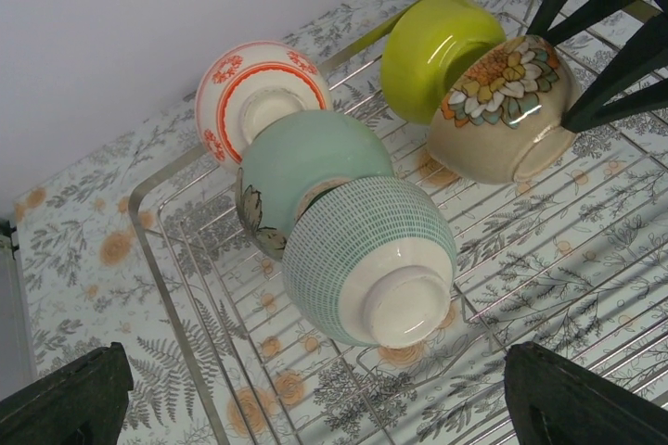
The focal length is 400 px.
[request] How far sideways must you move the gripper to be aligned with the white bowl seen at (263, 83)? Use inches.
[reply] left by 1.4
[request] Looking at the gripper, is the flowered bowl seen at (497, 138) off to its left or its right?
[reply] right
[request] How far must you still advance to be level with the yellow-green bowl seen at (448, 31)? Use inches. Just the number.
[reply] 10.7
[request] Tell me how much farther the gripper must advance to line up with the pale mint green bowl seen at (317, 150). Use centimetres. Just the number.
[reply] 17.6
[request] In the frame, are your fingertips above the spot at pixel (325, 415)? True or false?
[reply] True.
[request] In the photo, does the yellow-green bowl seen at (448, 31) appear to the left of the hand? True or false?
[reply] False.
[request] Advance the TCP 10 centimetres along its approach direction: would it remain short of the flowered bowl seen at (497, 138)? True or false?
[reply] True.
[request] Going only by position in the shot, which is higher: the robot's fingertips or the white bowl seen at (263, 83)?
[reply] The white bowl seen at (263, 83).
